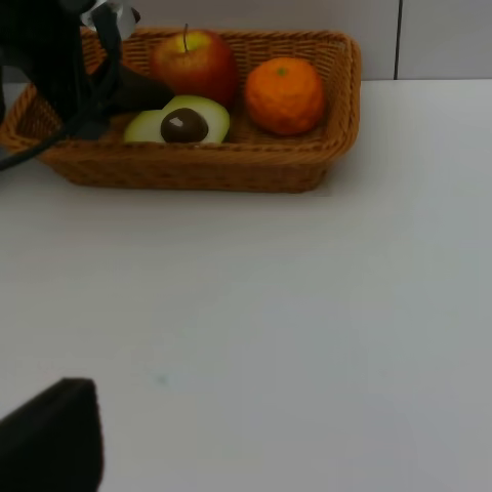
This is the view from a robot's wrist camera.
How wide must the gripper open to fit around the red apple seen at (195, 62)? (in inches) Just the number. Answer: 3.1
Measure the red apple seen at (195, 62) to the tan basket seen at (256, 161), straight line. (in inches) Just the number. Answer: 5.3
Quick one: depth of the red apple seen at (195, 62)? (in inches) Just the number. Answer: 22.3
